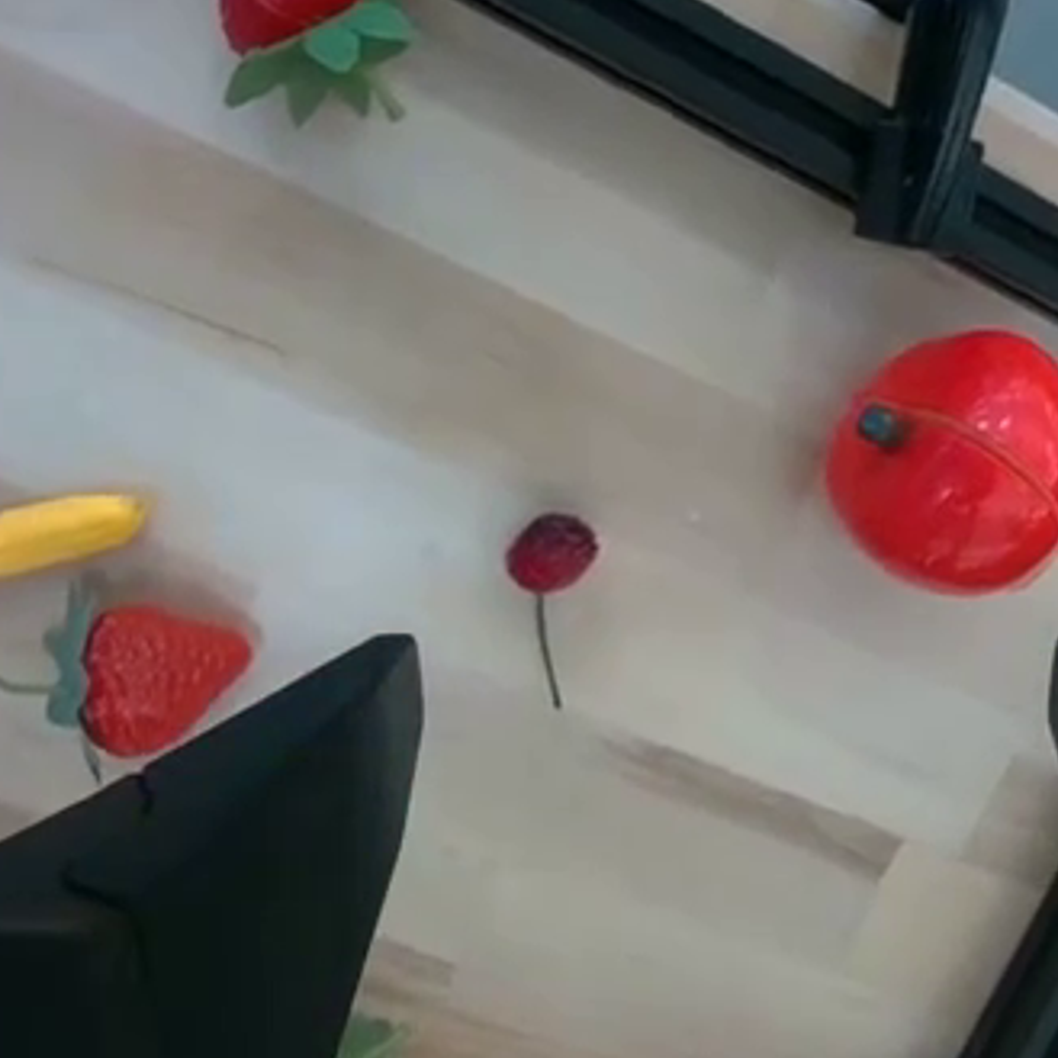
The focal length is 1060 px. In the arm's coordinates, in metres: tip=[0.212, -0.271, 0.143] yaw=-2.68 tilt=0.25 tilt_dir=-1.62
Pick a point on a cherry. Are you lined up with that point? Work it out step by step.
Cherry: at (554, 554)
Going straight down, the gripper lands at: (632, 489)
Gap right in the picture ≈ -0.019 m
Gap up in the picture ≈ -0.012 m
Picture right, in the arm's axes = (cos(yaw), sin(yaw)) = (cos(-2.68), sin(-2.68)) = (-0.895, -0.445)
Picture up, in the arm's axes = (-sin(yaw), cos(yaw)) = (0.445, -0.895)
Move = gap right · picture right + gap up · picture up = -0.019 · (-0.895, -0.445) + (-0.012) · (0.445, -0.895) = (0.012, 0.019) m
Target = tip + move = (0.212, -0.271) + (0.012, 0.019) = (0.224, -0.252) m
Distance to move = √(0.012² + 0.019²) = 0.022 m
Lined up (within 0.02 m)? 0.022 ≥ 0.02, so no
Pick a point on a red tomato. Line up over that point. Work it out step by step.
Red tomato: at (959, 461)
Going straight down, the gripper lands at: (632, 489)
Gap right in the picture ≈ 0.064 m
Gap up in the picture ≈ 0.012 m
Picture right, in the arm's axes = (cos(yaw), sin(yaw)) = (cos(-2.68), sin(-2.68)) = (-0.895, -0.445)
Picture up, in the arm's axes = (-sin(yaw), cos(yaw)) = (0.445, -0.895)
Move = gap right · picture right + gap up · picture up = 0.064 · (-0.895, -0.445) + 0.012 · (0.445, -0.895) = (-0.052, -0.039) m
Target = tip + move = (0.212, -0.271) + (-0.052, -0.039) = (0.160, -0.310) m
Distance to move = √((-0.052)² + (-0.039)²) = 0.065 m
Lined up already (within 0.02 m)? 0.065 ≥ 0.02, so no
